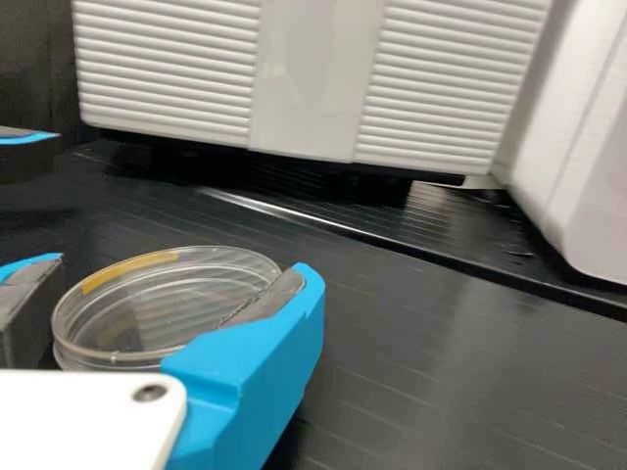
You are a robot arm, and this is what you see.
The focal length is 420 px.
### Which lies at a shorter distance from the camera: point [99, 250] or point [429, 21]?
Point [99, 250].

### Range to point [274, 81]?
Around 29.5 centimeters.

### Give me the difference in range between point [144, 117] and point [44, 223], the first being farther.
Around 4.5 centimeters.

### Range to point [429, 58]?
Around 29.4 centimeters.

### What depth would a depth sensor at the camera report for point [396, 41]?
Around 28.8 centimeters.

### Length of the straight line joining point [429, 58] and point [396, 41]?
Around 2.6 centimeters.

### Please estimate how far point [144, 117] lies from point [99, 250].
Around 11.0 centimeters.

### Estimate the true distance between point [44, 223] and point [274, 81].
Around 17.1 centimeters.

